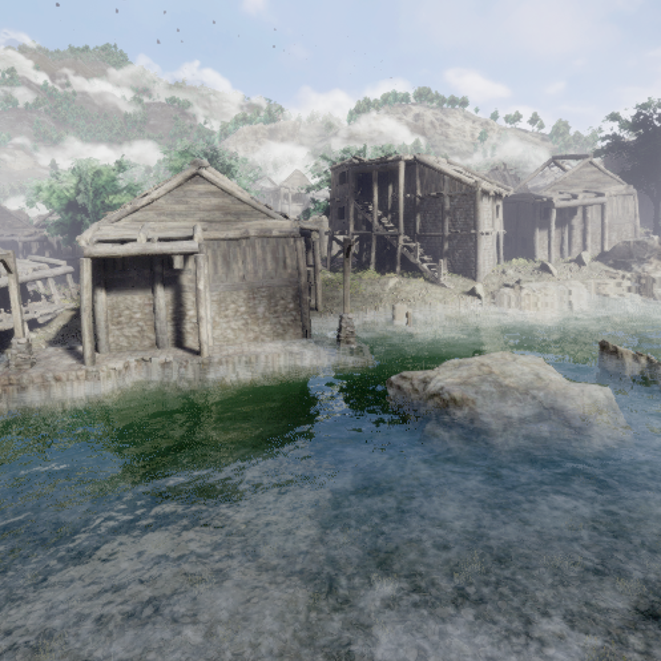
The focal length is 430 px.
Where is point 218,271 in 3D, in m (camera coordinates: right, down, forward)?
(-5.46, -2.88, 20.23)

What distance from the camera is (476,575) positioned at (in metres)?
7.80

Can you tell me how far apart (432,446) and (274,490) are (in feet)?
15.6

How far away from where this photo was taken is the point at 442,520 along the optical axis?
945 centimetres

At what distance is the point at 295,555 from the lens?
8.50 m

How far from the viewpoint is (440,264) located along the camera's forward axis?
99.3ft

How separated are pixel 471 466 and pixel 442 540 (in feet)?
10.9

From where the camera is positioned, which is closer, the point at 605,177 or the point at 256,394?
the point at 256,394

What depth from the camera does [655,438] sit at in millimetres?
12788

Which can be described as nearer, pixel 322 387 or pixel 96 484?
pixel 96 484

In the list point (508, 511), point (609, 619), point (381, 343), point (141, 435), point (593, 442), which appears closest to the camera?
point (609, 619)

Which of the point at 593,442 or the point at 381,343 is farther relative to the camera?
the point at 381,343

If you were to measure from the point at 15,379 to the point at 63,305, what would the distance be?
42.3ft

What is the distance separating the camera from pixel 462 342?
73.2 feet

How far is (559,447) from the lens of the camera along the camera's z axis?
12248 millimetres

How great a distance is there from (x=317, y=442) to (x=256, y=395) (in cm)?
445

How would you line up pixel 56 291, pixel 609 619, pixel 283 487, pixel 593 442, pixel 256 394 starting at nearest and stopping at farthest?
pixel 609 619 < pixel 283 487 < pixel 593 442 < pixel 256 394 < pixel 56 291

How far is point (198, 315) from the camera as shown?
18208 mm

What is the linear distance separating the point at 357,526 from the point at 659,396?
1196cm

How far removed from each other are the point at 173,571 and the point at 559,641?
640 centimetres

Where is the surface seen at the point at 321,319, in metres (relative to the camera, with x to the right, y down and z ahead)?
(-0.64, -0.73, 26.26)

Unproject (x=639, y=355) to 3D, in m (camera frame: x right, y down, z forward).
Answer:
(10.73, 0.82, 15.53)

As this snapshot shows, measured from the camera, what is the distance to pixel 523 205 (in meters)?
37.2
